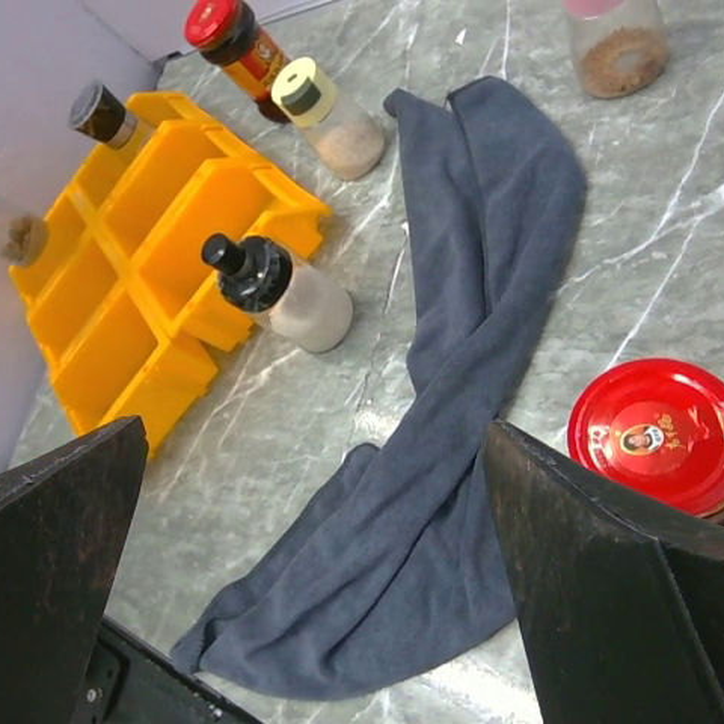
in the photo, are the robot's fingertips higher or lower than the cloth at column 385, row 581 higher
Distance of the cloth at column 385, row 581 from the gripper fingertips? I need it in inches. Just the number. 11.7
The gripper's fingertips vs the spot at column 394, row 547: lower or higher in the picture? higher
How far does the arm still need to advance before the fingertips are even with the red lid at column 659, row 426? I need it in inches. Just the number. 1.9
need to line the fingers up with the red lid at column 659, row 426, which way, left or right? right
